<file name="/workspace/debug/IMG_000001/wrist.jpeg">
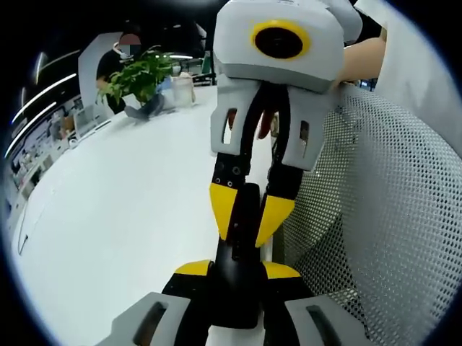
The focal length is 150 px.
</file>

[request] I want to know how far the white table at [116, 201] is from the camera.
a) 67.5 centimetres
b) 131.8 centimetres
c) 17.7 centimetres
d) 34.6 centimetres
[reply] c
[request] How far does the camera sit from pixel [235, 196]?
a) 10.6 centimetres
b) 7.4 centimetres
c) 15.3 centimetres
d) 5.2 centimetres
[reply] a
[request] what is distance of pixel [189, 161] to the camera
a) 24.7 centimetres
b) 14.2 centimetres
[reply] a
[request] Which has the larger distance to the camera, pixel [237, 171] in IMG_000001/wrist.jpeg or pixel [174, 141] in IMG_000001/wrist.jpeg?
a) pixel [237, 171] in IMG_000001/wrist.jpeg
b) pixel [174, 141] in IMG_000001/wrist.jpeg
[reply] b
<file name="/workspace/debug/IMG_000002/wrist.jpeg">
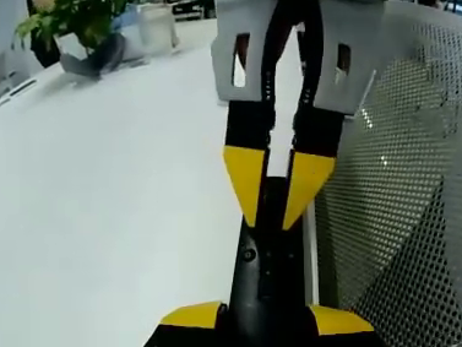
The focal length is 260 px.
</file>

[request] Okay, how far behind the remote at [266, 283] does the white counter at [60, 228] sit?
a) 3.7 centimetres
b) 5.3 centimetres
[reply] b
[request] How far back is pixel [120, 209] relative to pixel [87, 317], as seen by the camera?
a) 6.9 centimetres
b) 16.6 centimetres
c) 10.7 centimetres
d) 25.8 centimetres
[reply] a
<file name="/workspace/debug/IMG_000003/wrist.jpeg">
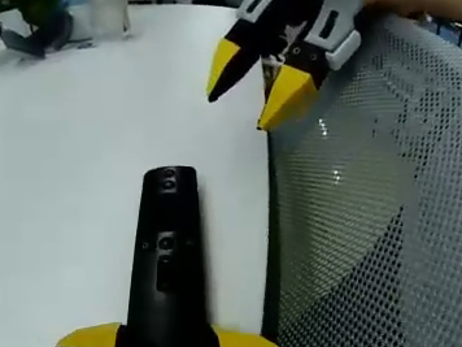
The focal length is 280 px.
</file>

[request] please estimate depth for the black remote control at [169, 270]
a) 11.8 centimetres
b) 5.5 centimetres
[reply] a
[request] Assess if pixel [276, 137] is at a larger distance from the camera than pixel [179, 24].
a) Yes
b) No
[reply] b
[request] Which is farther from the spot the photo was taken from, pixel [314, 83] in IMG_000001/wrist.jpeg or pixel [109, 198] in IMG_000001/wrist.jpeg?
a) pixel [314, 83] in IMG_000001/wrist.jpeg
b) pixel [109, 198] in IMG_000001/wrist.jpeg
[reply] b
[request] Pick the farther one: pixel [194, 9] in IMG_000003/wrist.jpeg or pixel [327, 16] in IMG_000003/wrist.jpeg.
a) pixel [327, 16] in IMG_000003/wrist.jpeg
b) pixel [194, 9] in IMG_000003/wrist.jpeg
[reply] b
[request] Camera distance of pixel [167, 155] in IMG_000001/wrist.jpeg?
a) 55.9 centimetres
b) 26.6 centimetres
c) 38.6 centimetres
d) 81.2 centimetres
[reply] b
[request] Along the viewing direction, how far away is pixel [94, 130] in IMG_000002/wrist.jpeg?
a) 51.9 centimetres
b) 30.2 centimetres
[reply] b
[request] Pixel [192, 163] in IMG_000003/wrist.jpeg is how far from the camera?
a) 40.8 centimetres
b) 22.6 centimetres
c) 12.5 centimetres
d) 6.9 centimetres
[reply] b
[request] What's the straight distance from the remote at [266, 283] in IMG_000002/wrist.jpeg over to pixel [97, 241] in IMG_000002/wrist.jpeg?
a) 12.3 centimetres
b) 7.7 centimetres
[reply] a
